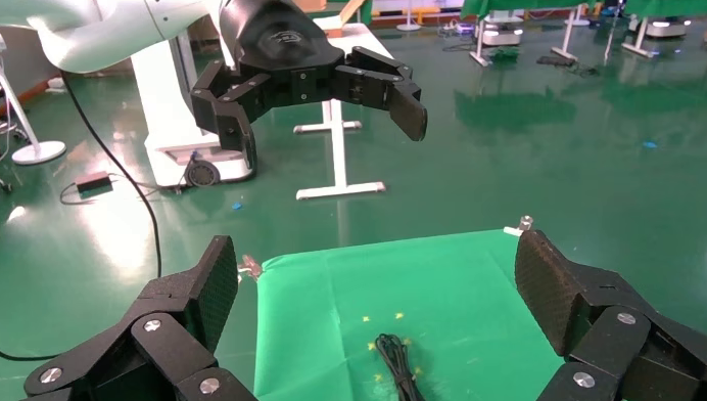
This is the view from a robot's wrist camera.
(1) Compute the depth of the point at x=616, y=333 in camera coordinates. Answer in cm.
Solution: I'd say 9.3 cm.
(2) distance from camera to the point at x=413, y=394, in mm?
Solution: 642 mm or so.
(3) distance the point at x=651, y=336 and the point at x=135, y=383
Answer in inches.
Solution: ~4.5 in
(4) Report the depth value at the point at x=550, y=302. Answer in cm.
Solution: It's about 12.6 cm away.
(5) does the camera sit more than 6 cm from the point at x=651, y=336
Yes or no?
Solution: yes
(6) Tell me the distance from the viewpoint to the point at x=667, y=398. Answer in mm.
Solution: About 91 mm from the camera.
